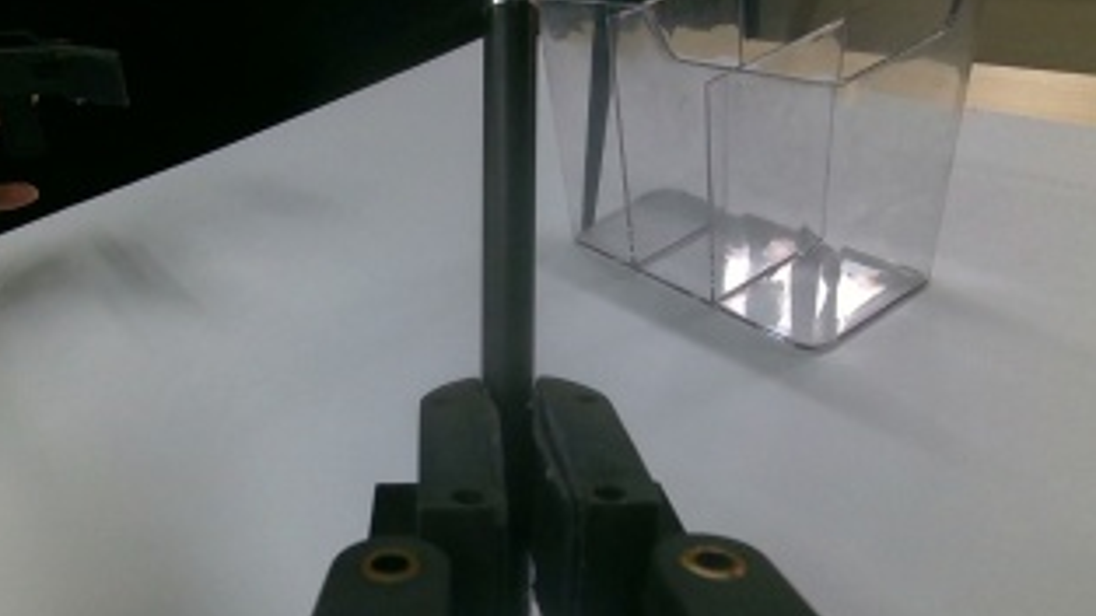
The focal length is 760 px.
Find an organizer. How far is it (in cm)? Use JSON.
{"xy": [758, 96], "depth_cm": 20.3}
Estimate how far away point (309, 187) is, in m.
0.46
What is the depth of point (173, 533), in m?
0.24
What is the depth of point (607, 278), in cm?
29.7
